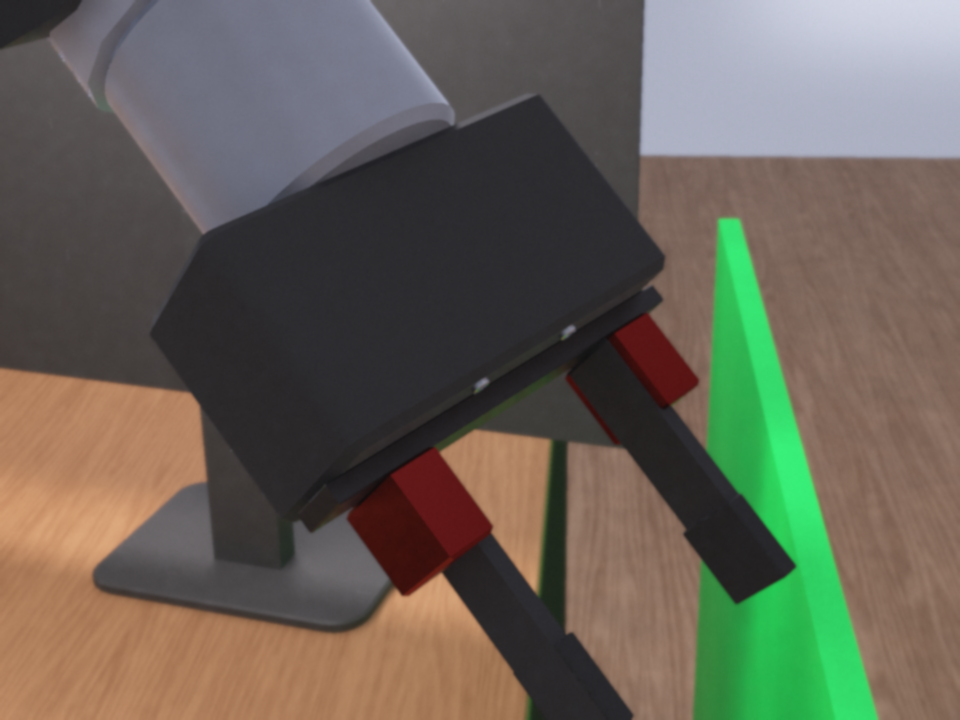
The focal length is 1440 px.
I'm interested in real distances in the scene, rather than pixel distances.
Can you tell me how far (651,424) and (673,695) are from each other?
1777mm

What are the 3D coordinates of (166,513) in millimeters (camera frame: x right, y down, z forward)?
(-249, 122, 1147)

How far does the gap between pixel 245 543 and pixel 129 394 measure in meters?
0.378

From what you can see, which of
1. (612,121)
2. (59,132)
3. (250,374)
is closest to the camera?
(250,374)

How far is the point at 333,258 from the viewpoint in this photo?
0.344 metres

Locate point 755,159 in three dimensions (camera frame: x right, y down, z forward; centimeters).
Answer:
(92.8, -67.5, 486.0)

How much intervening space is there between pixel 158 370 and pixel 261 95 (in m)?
0.737

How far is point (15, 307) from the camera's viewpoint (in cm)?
108.5

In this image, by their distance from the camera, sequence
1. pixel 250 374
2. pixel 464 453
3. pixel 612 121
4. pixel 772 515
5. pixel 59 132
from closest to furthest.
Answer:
pixel 250 374
pixel 612 121
pixel 772 515
pixel 59 132
pixel 464 453

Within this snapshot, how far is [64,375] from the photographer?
109.4cm

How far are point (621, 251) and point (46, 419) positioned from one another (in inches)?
41.31

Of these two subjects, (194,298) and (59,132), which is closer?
(194,298)

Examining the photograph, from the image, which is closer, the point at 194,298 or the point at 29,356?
the point at 194,298

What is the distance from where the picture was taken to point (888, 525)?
8.347ft

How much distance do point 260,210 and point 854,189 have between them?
4371 mm

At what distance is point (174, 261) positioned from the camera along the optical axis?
1.025 metres

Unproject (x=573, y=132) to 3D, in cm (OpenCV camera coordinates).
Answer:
(5.8, -14.1, 89.6)

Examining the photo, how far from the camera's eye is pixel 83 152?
1.015 metres

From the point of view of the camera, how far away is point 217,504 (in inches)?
41.73

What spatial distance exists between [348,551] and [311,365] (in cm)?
77.7

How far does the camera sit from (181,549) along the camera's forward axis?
109.4 cm

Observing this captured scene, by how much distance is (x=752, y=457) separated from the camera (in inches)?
42.53
